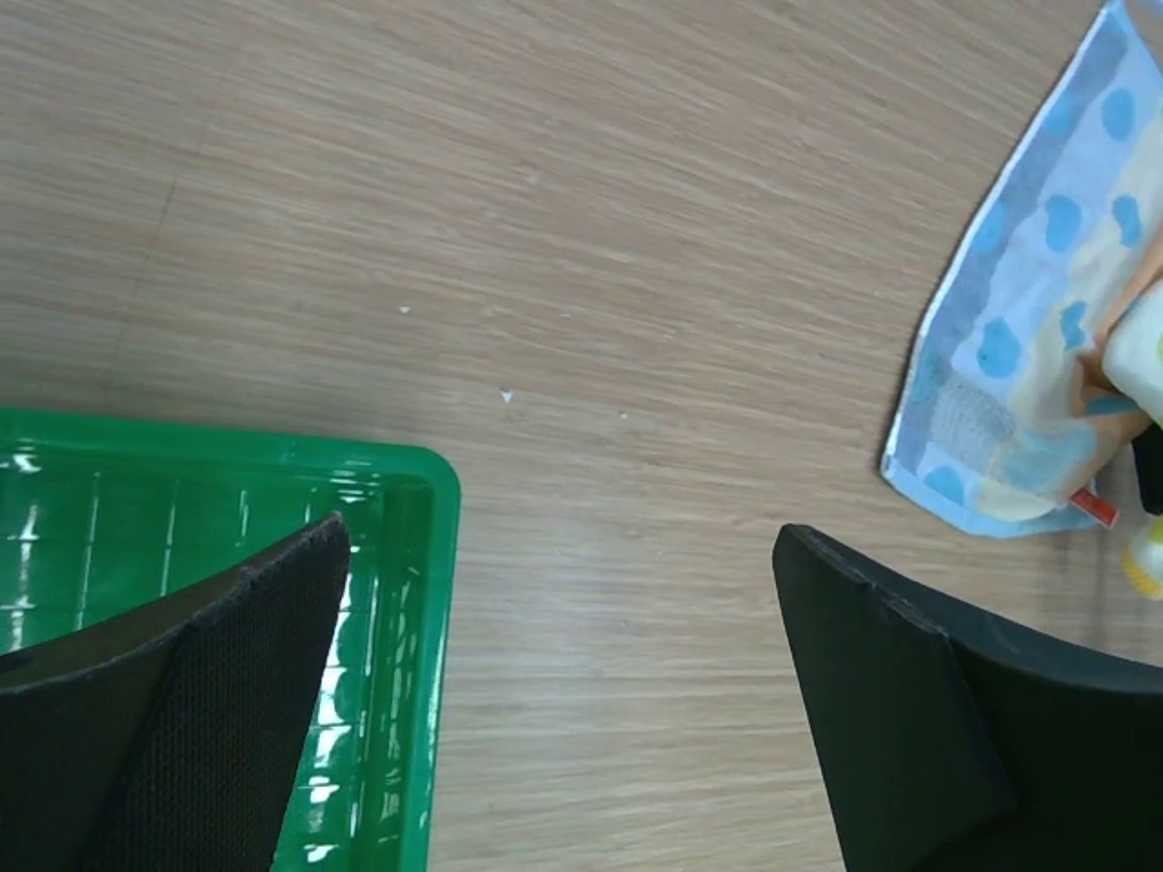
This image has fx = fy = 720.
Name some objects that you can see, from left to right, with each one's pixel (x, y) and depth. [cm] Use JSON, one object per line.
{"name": "green plastic tray", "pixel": [100, 518], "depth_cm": 27.5}
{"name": "blue polka dot cloth", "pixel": [994, 431], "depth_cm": 49.7}

